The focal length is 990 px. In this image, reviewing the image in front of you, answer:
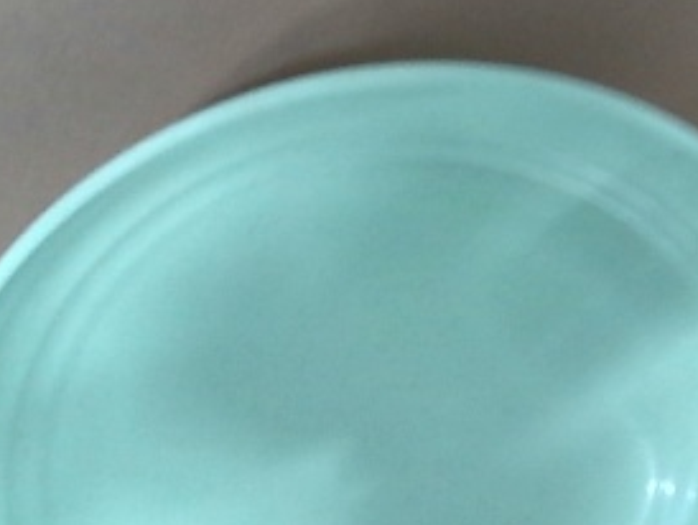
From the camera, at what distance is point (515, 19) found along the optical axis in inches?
7.48

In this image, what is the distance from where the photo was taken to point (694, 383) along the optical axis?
210 mm

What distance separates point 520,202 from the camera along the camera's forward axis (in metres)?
0.193

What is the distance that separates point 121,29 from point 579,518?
14.4 centimetres

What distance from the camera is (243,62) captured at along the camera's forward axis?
190mm

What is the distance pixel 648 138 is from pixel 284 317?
3.13 inches

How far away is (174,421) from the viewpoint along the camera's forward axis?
0.684ft

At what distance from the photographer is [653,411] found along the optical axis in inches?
8.41

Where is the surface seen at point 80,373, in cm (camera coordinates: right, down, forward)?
(-5.2, 2.2, 19.8)

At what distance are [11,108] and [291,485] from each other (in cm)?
9.6

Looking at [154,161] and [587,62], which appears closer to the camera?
[154,161]

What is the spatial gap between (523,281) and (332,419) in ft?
0.164

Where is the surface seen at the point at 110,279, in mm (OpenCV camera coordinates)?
(-44, 3, 190)

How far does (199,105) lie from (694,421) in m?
0.125

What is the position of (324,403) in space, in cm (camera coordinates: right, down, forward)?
(-0.5, 3.0, 21.0)

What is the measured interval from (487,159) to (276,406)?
0.069 meters

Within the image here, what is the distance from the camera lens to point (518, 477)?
21.9 centimetres

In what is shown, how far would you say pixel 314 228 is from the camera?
19.3 centimetres

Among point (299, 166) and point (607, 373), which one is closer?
point (299, 166)

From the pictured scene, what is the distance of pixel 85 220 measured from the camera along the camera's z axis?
17.7 cm
